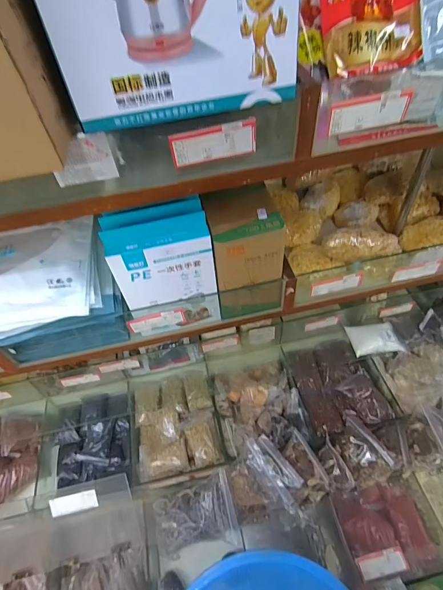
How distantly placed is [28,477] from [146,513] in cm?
28.8

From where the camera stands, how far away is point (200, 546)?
796 millimetres

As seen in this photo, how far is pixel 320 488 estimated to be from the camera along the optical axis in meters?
0.707

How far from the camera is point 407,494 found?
774mm

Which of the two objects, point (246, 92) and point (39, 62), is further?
point (246, 92)

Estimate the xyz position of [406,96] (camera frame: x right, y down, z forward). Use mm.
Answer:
(197, -213, 364)

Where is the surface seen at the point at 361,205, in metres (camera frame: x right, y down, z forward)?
(0.286, -0.183, 0.699)

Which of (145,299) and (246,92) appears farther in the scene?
(145,299)

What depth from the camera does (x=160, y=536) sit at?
0.696m

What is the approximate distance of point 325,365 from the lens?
0.880 m

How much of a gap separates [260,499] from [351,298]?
0.433 metres

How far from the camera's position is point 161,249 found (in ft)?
1.491

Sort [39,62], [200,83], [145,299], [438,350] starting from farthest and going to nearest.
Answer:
[438,350] → [145,299] → [200,83] → [39,62]

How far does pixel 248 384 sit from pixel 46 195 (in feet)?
2.037

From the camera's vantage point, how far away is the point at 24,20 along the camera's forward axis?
0.238 metres

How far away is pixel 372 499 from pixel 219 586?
0.387 metres

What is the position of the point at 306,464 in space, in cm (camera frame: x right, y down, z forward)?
(17.2, 34.3, 69.1)

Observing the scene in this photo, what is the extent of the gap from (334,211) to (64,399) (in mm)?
777

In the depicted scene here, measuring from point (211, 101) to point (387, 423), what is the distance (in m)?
0.757

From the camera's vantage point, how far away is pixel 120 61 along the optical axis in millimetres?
267

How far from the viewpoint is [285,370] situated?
86.7 centimetres

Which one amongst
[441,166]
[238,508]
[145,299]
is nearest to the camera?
[145,299]

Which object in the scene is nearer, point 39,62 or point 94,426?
point 39,62
